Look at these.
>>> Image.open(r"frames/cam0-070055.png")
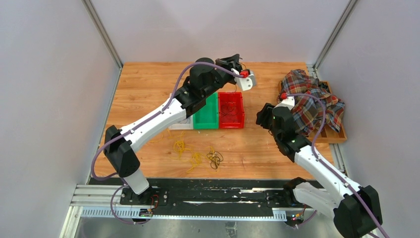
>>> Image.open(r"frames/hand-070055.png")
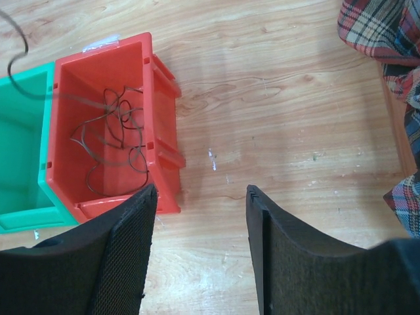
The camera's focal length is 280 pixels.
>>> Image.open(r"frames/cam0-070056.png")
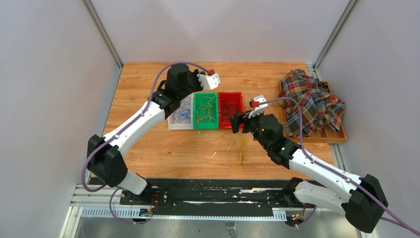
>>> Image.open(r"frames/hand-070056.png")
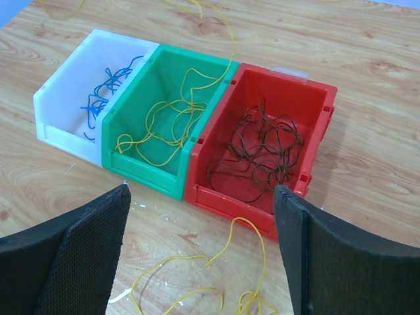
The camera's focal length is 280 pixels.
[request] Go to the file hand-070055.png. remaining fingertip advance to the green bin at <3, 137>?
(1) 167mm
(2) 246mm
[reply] (1)
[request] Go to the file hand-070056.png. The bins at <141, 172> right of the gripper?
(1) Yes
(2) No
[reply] (2)
